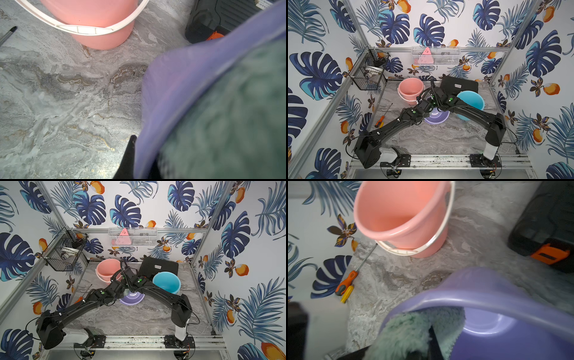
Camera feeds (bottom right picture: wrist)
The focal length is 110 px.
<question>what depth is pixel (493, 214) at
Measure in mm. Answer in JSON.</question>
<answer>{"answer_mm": 324}</answer>
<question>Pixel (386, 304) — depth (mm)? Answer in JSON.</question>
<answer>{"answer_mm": 344}</answer>
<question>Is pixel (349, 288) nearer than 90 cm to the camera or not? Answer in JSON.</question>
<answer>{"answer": true}</answer>
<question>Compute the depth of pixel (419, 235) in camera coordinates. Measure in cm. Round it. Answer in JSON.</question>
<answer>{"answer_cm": 21}</answer>
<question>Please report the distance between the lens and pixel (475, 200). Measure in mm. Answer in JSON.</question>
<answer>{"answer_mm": 355}</answer>
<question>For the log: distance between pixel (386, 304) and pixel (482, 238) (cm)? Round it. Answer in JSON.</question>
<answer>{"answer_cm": 36}</answer>
